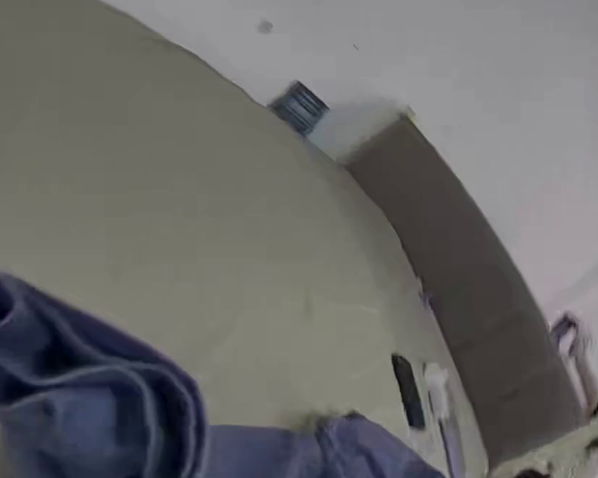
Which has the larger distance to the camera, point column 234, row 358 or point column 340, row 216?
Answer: point column 340, row 216
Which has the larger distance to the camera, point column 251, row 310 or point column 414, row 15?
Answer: point column 414, row 15
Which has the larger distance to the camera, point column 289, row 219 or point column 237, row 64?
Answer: point column 237, row 64
